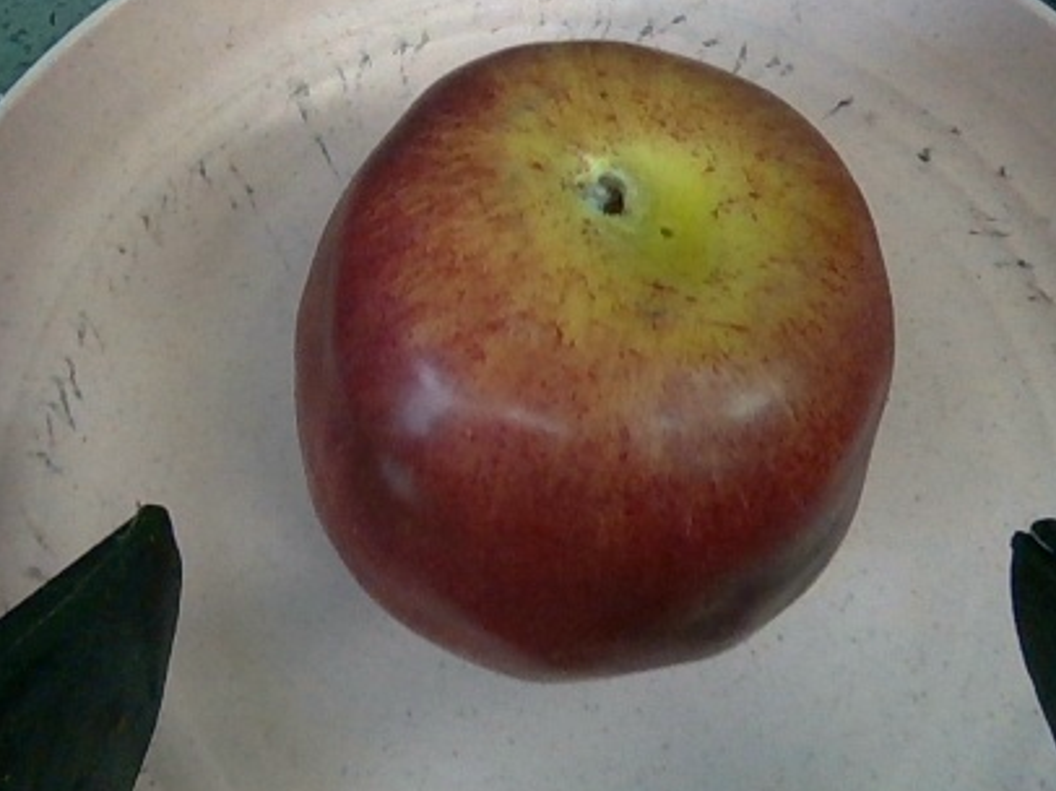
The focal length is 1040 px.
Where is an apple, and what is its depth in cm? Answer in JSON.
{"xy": [594, 349], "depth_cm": 10.5}
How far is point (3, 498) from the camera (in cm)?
16.1
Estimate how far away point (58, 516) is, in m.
0.164
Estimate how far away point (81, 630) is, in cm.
8.2
